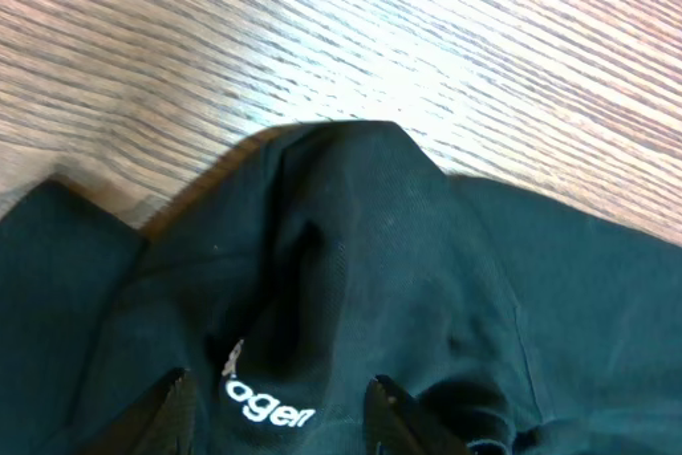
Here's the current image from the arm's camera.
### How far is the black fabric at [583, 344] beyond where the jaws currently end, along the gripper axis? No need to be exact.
78 mm

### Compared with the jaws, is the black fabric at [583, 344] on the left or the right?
right

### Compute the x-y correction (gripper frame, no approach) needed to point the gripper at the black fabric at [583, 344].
right 133 mm; down 52 mm

